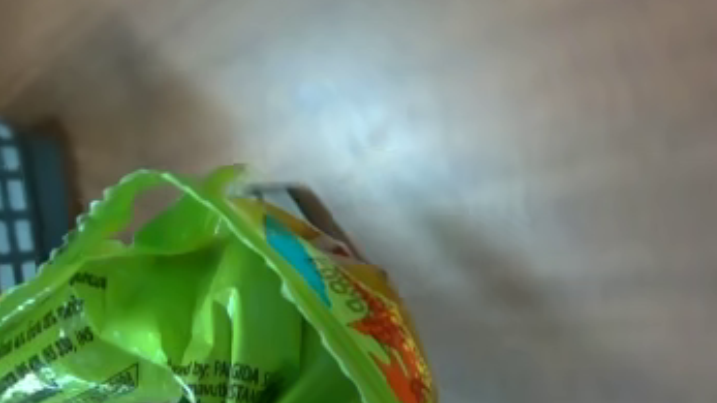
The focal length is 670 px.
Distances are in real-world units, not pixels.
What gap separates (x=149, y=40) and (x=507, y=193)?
0.305 meters

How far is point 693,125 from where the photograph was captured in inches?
11.64

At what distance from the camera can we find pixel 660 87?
0.302 meters

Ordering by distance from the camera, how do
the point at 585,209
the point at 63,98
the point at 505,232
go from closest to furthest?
the point at 585,209 < the point at 505,232 < the point at 63,98

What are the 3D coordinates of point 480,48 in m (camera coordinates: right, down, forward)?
(0.060, -0.077, 0.346)

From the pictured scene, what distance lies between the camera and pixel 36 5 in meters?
0.598

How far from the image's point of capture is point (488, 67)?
34.4 centimetres

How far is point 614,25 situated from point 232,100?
243mm

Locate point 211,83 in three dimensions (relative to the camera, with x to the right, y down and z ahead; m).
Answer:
(-0.104, -0.083, 0.462)

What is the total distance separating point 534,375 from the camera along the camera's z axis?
342 millimetres

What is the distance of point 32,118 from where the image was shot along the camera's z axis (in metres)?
0.614

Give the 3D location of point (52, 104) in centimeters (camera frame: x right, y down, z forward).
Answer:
(-28.6, -9.0, 58.9)

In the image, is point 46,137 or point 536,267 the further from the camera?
point 46,137

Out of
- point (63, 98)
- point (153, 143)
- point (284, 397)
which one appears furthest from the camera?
point (63, 98)

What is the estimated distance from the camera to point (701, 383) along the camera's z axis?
0.302m

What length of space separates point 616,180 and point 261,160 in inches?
8.53

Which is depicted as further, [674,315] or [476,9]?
[476,9]

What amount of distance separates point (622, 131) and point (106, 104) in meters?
0.402

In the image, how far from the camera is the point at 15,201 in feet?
1.737

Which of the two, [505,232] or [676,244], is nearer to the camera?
[676,244]

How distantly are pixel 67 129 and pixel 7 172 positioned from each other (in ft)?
0.227

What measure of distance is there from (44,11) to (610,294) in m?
0.537

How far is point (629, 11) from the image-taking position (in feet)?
1.006
